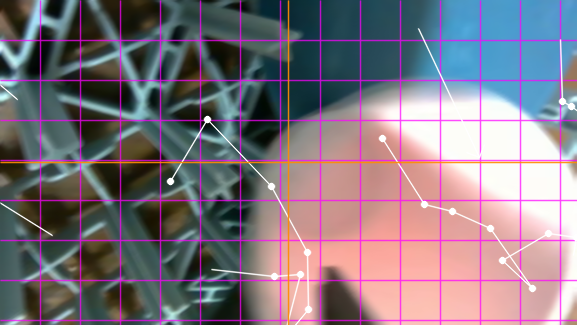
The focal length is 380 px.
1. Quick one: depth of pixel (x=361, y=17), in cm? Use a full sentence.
The distance between the lens and pixel (x=361, y=17) is 15.3 cm.
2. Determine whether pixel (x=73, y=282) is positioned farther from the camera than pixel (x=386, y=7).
yes
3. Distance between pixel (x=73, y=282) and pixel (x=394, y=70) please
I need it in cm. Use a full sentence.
distance from pixel (x=73, y=282) to pixel (x=394, y=70) is roughly 20.0 cm
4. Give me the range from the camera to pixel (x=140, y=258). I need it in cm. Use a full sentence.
The distance from the camera to pixel (x=140, y=258) is 16.6 cm.
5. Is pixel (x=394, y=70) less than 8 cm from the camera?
no
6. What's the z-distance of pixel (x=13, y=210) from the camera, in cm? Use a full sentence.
Pixel (x=13, y=210) has a depth from the camera of 15.4 cm.
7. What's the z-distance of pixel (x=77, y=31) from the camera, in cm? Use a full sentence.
From the viewpoint of this photo, pixel (x=77, y=31) is 16.1 cm away.
